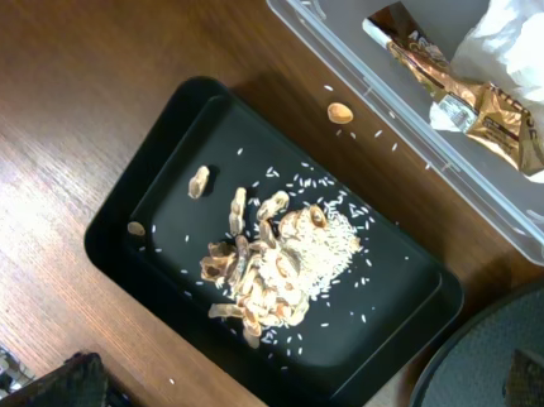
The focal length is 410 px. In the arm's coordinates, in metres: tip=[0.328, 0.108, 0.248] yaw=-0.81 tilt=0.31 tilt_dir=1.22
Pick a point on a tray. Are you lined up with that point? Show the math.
Tray: at (315, 384)
Where the gripper would land: (351, 216)
Error right in the image ≈ -0.029 m
Error up in the image ≈ -0.159 m
Image right, in the arm's axes = (cos(yaw), sin(yaw)) = (cos(-0.81), sin(-0.81)) = (0.689, -0.724)
Image up, in the arm's axes = (-sin(yaw), cos(yaw)) = (0.724, 0.689)
Move = error right * image right + error up * image up = -0.029 * (0.689, -0.724) + (-0.159) * (0.724, 0.689) = (-0.135, -0.089) m
Goal = tip + move = (0.328, 0.108) + (-0.135, -0.089) = (0.193, 0.019) m
Distance to move = sqrt((-0.135)^2 + (-0.089)^2) = 0.162 m
Lined up (within 0.02 m)? 0.162 >= 0.02, so no
